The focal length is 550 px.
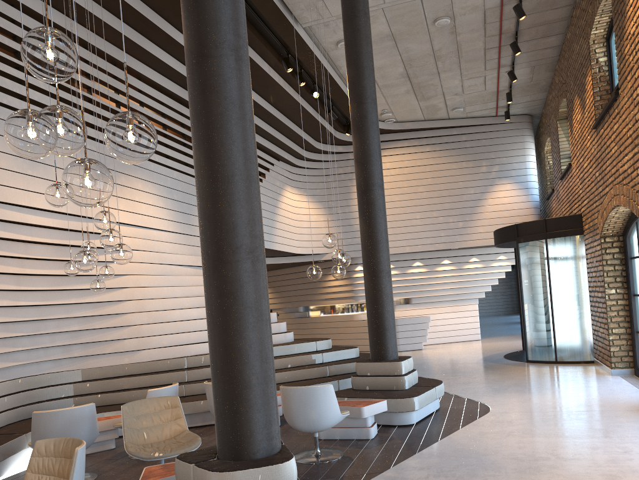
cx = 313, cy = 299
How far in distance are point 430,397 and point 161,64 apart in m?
6.37

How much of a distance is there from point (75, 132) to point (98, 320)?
6172 millimetres

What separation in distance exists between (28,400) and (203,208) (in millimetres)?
5255

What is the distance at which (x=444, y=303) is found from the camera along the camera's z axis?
1650 cm

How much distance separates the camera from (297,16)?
857 centimetres

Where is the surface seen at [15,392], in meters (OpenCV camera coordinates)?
(-3.72, 1.16, 6.87)

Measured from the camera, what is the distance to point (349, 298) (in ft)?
52.9

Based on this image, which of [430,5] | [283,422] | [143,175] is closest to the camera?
[283,422]

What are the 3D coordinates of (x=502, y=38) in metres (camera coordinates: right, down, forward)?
(3.52, -4.84, 10.22)

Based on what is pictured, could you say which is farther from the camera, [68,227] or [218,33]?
[68,227]

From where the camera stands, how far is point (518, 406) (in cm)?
708

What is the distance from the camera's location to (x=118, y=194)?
766cm

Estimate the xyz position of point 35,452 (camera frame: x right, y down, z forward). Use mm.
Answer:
(-1921, 1058, 3804)

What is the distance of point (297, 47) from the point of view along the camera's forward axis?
9497 mm

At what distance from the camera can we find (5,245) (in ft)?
19.9

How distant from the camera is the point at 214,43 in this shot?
3080 millimetres

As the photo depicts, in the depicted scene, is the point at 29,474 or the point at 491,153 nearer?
the point at 29,474

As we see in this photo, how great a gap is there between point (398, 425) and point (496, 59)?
8276 millimetres

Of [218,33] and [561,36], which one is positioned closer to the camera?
[218,33]

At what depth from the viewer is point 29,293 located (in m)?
6.65

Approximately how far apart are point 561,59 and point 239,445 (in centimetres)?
1114

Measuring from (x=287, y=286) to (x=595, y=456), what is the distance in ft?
44.4

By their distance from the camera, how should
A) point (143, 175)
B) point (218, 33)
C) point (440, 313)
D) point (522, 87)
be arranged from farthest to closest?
1. point (440, 313)
2. point (522, 87)
3. point (143, 175)
4. point (218, 33)
